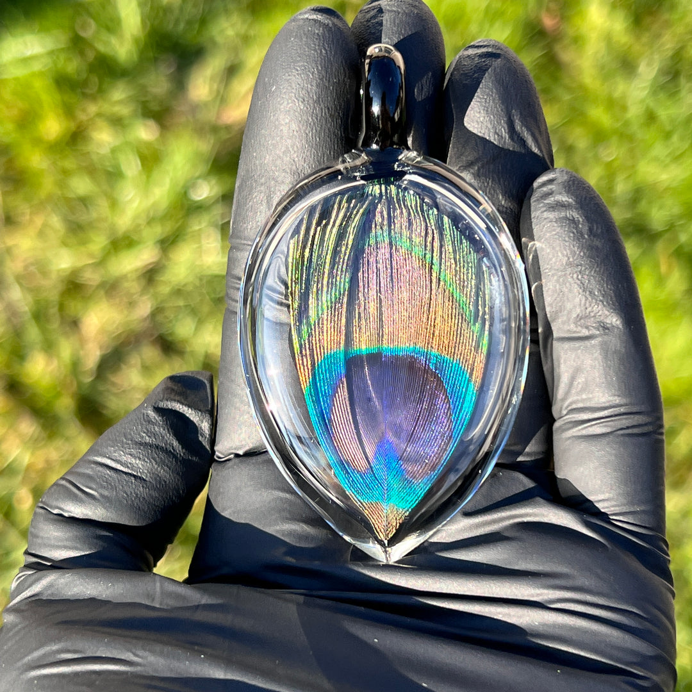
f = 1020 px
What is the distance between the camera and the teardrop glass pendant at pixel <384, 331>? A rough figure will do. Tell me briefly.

Roughly 168 mm from the viewpoint.

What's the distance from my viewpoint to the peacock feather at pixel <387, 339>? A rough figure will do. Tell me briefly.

Somewhere near 168 mm.

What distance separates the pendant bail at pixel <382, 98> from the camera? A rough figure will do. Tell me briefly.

The depth is 158 mm.

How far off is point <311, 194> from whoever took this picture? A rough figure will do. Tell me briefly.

Roughly 164 mm from the viewpoint.

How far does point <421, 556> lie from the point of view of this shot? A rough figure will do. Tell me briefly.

Maybe 158 mm.

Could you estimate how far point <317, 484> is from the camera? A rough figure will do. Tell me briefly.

It's 163 mm away.

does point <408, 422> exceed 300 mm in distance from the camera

No.

